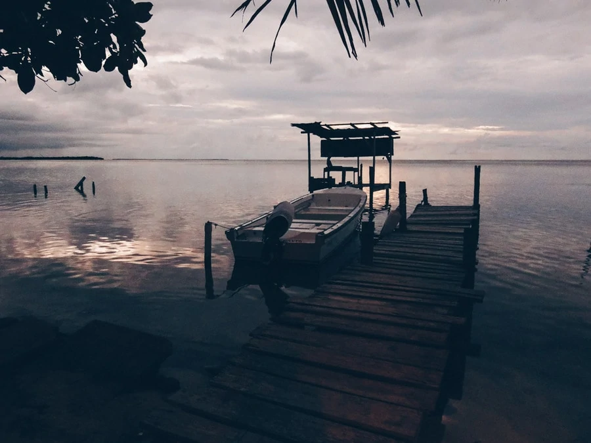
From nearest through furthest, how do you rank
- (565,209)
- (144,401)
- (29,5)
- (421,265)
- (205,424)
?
(29,5), (205,424), (144,401), (421,265), (565,209)

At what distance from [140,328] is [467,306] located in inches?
316

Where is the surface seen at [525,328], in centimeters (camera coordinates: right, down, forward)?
(526, 245, 894)

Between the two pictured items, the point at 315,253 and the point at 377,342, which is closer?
the point at 377,342

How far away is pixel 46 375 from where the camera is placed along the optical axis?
5891 millimetres

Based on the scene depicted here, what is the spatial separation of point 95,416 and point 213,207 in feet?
97.9

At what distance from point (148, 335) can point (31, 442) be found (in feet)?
7.91

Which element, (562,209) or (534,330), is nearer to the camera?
(534,330)

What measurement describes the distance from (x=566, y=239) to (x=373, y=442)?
19940 mm

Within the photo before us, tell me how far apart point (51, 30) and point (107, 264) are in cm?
1286

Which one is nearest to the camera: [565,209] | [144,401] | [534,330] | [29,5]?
[29,5]

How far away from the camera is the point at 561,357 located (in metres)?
7.52

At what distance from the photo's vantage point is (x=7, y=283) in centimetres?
1223

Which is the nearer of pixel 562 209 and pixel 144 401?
pixel 144 401

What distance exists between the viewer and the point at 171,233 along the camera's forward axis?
70.7 ft

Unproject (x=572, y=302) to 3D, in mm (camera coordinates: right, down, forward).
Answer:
(7475, 2181, 10562)

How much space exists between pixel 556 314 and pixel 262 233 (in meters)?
8.19

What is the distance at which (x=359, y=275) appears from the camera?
31.3ft

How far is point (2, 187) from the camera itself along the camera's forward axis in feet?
166

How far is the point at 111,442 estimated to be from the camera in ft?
15.5

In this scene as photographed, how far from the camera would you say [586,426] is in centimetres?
548

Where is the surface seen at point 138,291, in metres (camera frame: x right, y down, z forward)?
(-4.66, 2.07, 11.65)

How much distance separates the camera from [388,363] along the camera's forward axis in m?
5.10
